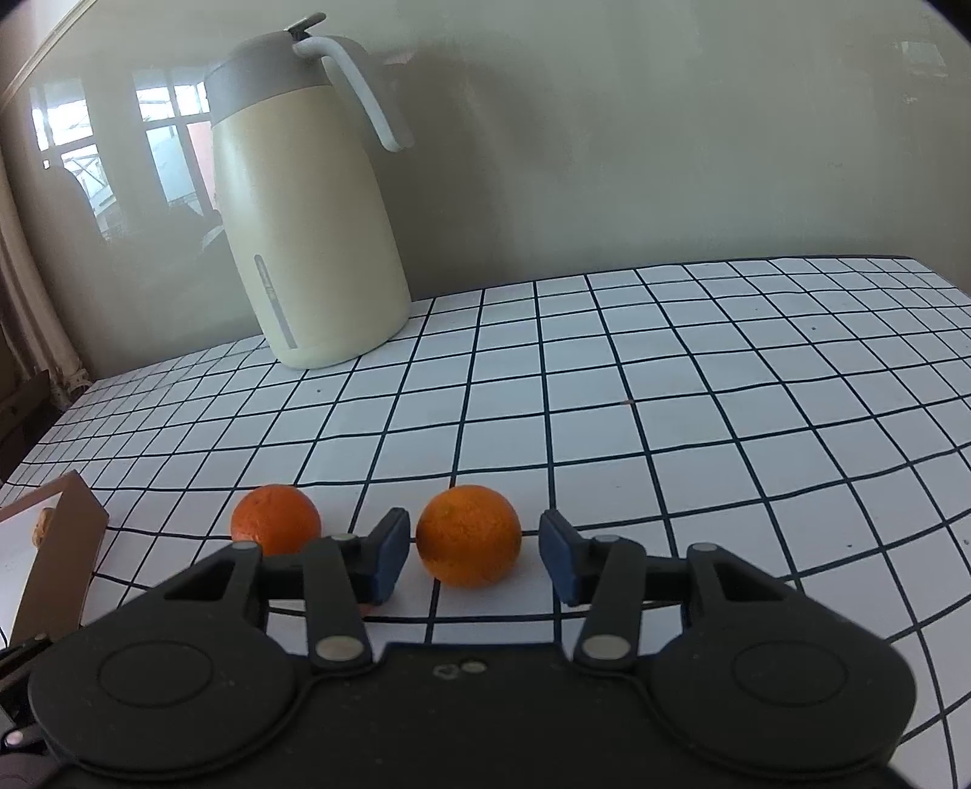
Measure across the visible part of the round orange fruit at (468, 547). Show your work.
Real span ~ 3.7 cm
Edges: (468, 485), (468, 587)
Apparent span = 587 - 485 = 102 px
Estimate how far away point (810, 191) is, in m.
0.330
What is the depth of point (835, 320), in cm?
25.2
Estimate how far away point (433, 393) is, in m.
0.284
